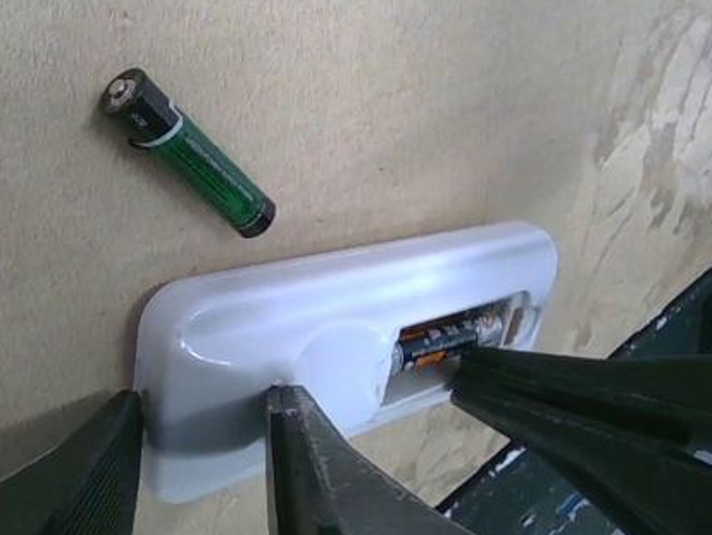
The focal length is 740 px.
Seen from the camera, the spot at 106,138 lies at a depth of 128 millimetres.
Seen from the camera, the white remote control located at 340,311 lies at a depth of 162 millimetres.
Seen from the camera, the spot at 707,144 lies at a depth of 334 millimetres.
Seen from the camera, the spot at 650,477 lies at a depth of 153 millimetres.
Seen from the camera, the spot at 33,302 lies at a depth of 127 millimetres.
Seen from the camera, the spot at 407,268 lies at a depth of 178 millimetres.
